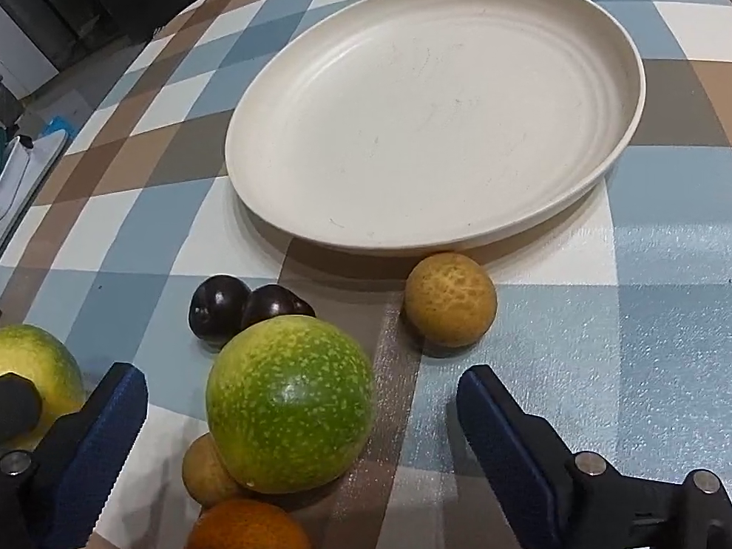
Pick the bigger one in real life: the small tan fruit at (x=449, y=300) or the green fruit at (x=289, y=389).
the green fruit
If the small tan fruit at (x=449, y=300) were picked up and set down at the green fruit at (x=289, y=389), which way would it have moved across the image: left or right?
left
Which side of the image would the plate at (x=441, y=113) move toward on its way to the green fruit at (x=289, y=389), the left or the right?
left
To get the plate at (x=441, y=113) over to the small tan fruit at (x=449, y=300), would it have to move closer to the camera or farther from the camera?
closer
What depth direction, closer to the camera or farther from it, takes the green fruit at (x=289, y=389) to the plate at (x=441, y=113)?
farther
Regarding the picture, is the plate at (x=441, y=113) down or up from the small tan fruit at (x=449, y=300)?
up
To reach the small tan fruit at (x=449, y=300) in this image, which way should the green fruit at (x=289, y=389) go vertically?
up
